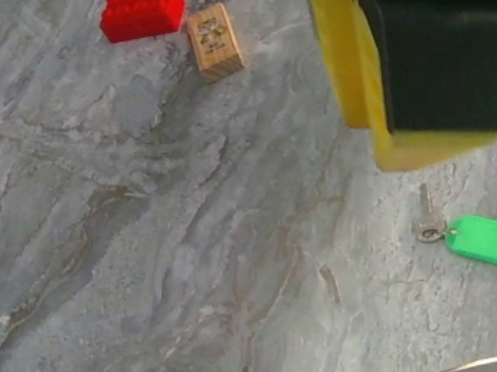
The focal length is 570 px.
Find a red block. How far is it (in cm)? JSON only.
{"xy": [144, 13], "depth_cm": 43.7}
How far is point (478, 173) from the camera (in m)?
0.298
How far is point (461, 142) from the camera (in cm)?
16.6
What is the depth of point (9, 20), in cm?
54.7
